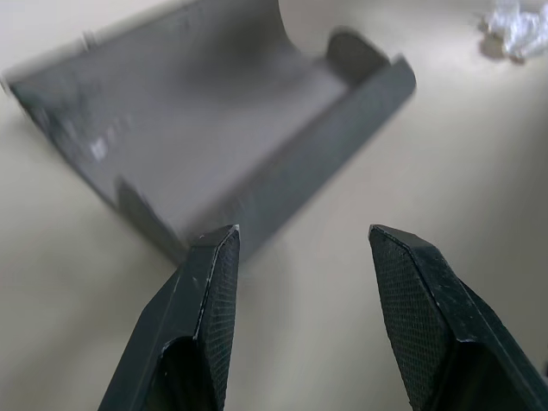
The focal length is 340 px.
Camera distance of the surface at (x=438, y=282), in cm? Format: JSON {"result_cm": 6.7}
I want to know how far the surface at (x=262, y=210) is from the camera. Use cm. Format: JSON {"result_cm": 13.6}
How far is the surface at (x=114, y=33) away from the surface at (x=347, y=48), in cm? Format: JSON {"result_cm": 13.5}
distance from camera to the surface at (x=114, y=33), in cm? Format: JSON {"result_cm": 19.3}
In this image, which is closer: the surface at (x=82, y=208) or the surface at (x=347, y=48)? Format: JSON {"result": "surface at (x=82, y=208)"}
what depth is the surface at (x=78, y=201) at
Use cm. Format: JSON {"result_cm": 14.2}
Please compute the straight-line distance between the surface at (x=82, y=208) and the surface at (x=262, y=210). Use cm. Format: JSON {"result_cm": 7.5}
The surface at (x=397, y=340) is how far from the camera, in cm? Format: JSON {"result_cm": 8.1}
